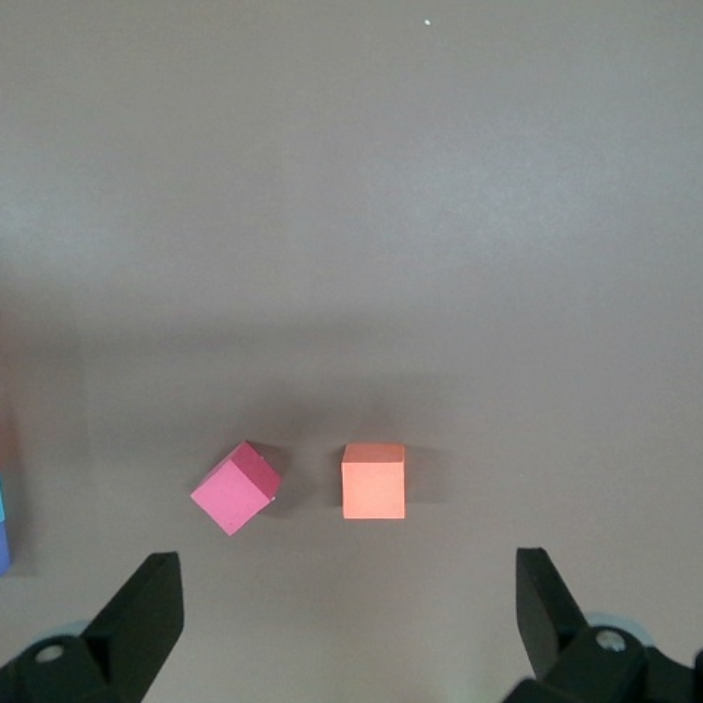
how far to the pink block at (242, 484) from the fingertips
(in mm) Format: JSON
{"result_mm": 426}

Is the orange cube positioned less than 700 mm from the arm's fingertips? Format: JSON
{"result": true}

